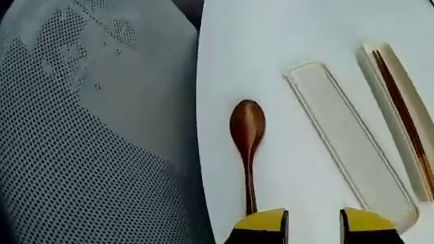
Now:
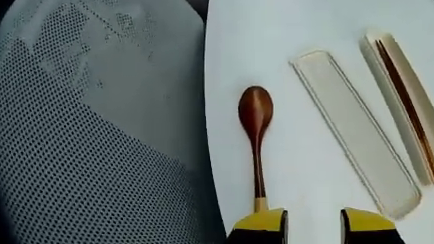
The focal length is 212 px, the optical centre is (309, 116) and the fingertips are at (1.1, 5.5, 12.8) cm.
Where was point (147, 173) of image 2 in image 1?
[142, 175]
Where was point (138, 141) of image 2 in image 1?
[134, 144]
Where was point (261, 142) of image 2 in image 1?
[253, 158]
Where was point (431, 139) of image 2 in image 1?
[430, 156]
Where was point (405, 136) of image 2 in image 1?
[403, 153]
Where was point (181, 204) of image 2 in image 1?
[172, 210]
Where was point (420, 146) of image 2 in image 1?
[418, 163]
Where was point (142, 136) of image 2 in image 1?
[138, 140]
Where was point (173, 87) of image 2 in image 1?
[166, 92]
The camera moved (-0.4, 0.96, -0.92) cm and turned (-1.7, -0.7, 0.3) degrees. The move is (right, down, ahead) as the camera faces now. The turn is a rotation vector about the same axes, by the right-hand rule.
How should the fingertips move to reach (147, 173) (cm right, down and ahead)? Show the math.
Match in image 1: (142, 175)
Lens distortion: too large to triangulate
Depth by eye ≈ 14.3 cm
Right of the camera ≈ -14.5 cm
Down from the camera ≈ 5.1 cm
From the fingertips = (right, down, depth) - fingertips = (-14.5, 5.1, 14.3) - (1.1, 5.5, 12.8) = (-15.6, -0.4, 1.5) cm
Is that point where the fingertips would close? no
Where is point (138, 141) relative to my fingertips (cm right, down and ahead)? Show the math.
Match in image 1: (134, 144)
Lens distortion: too large to triangulate
Depth by eye ≈ 14.1 cm
Right of the camera ≈ -15.2 cm
Down from the camera ≈ 2.2 cm
From the fingertips = (right, down, depth) - fingertips = (-15.2, 2.2, 14.1) - (1.1, 5.5, 12.8) = (-16.3, -3.3, 1.3) cm
Is that point where the fingertips would close? no
